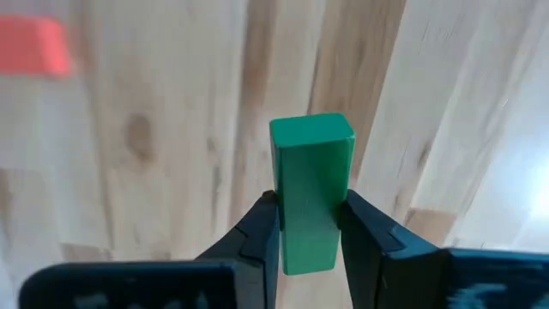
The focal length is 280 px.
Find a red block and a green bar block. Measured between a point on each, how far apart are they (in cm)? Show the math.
Red block: pixel (33, 43), depth ≈ 15.1 cm
Green bar block: pixel (311, 138), depth ≈ 7.9 cm
Difference across the image ≈ 15.5 cm
Depth difference = 15.1 - 7.9 = 7.2 cm
Distance = sqrt(difference across the image^2 + depth difference^2) = sqrt(15.5^2 + 7.2^2) = 17.1 cm
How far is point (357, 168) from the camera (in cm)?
19.4
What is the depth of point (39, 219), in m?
0.213
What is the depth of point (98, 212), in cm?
21.0
